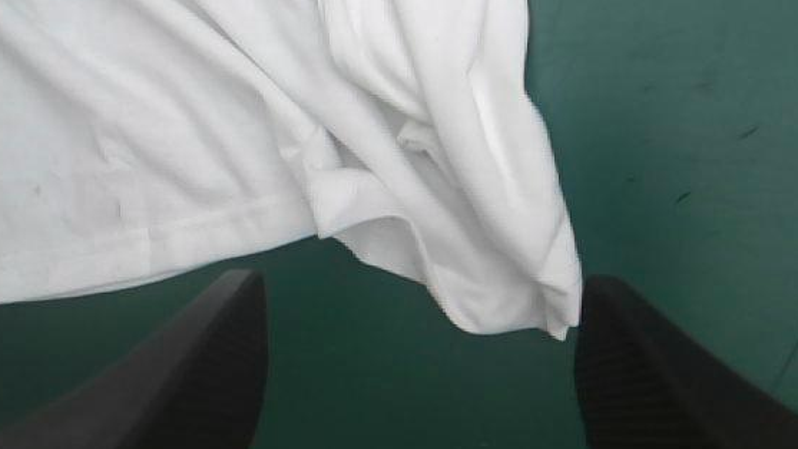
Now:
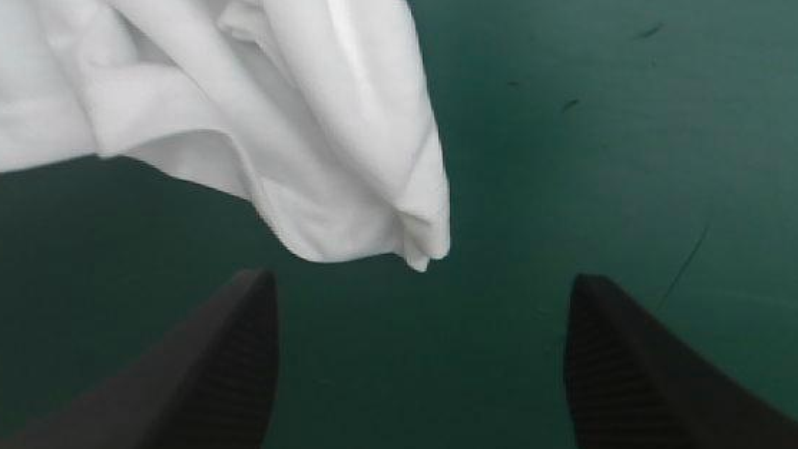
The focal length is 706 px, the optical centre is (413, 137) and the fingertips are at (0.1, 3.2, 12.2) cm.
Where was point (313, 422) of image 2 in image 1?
out of view
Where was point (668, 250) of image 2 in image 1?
[780, 327]
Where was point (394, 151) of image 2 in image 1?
[534, 232]
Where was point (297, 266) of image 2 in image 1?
[458, 337]
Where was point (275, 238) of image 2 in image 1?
[443, 313]
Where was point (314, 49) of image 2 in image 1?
[471, 153]
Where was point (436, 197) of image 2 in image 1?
[570, 271]
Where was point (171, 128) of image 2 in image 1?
[368, 215]
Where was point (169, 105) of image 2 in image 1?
[366, 198]
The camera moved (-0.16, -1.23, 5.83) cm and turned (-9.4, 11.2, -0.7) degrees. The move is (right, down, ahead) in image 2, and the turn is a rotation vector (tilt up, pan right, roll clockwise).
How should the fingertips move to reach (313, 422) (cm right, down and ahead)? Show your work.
In image 1: out of view, so can't triangulate
Depth by eye ≈ 24.2 cm
Right of the camera = (x − centre x) × depth ÷ focal length = (313 − 413) × 24.2 ÷ 706 = -3.4 cm
Down from the camera = (y − centre y) × depth ÷ focal length = (422 − 137) × 24.2 ÷ 706 = 9.8 cm
Offset = (right, down, depth) − fingertips = (-3.4, 9.8, 24.2) − (0.1, 3.2, 12.2) = (-3.5, 6.6, 12.0) cm
Would the fingertips close on that exact spot? no
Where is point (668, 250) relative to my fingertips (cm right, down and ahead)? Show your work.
In image 1: (780, 327)
Lens distortion: small
Without the rotation = (780, 327) rotated by (9.4, -11.2, 0.7) degrees = (610, 201)
Parallax in x = 610 − 668 = -58 px
Pixels from centre = 610 − 413 = 197 px
Depth = (focal length × move right − pixels from centre × move ahead) ÷ parallax = (706 × (-0.16) − 197 × 5.83) ÷ (-58) = (-112.96 − 1148.51) ÷ (-58) = -1261.47 ÷ (-58) = 21.7 cm
Right of the camera = (x − centre x) × depth ÷ focal length = (668 − 413) × 21.7 ÷ 706 = 7.8 cm
Down from the camera = (y − centre y) × depth ÷ focal length = (250 − 137) × 21.7 ÷ 706 = 3.5 cm
Offset = (right, down, depth) − fingertips = (7.8, 3.5, 21.7) − (0.1, 3.2, 12.2) = (7.7, 0.3, 9.5) cm
Would the fingertips close on that exact spot? no
